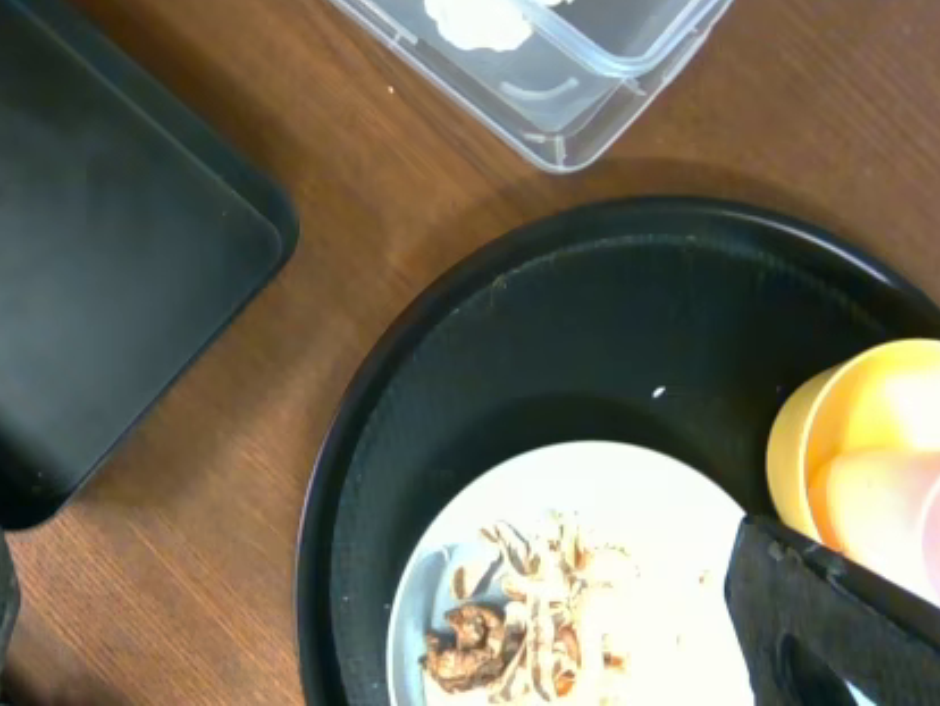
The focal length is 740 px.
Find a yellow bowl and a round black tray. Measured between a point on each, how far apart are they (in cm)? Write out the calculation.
Yellow bowl: at (918, 396), depth: about 33.9 cm
Round black tray: at (636, 321), depth: about 36.5 cm
Difference in the image plane: about 12.7 cm
Depth difference = 36.5 - 33.9 = 2.6 cm
Distance = sqrt(difference in the image plane^2 + depth difference^2) = sqrt(12.7^2 + 2.6^2) = 13.0 cm
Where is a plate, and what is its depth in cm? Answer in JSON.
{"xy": [636, 498], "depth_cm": 34.5}
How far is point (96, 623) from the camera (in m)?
0.332
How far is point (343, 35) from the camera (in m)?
0.378
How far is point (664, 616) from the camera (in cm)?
34.2
